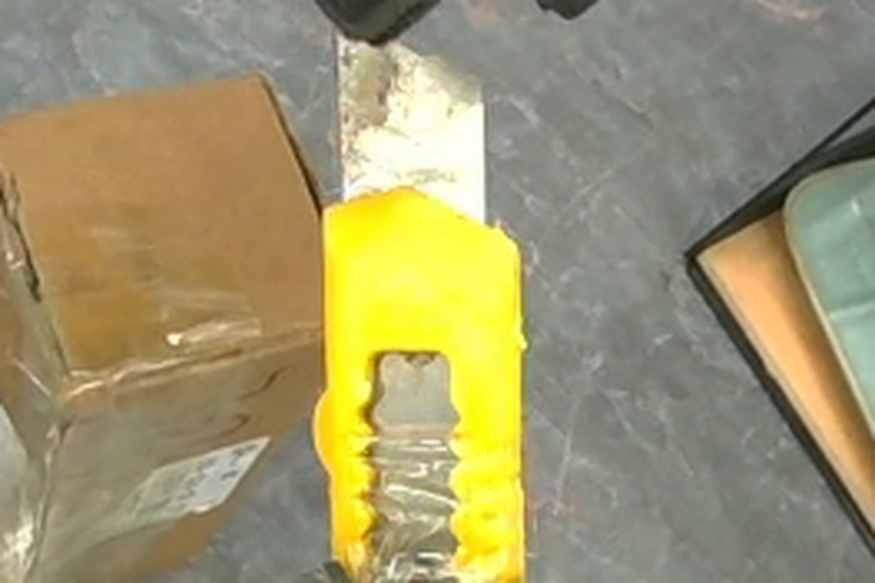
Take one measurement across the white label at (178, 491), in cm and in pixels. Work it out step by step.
Physical span ≈ 4.2 cm
Endpoints: (113, 515), (251, 466)
Apparent span = √((251 - 113)² + (515 - 466)²) = 146 px
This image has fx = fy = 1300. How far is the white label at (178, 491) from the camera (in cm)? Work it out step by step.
Depth = focal length · physical span / apparent span = 1300 · 4.2 / 146 = 37.4 cm
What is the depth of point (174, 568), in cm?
49.3
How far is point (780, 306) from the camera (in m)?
0.647
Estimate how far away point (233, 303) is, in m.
0.295
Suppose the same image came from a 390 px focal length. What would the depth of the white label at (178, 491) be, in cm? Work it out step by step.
Depth = focal length · physical span / apparent span = 390 · 4.2 / 146 = 11.2 cm
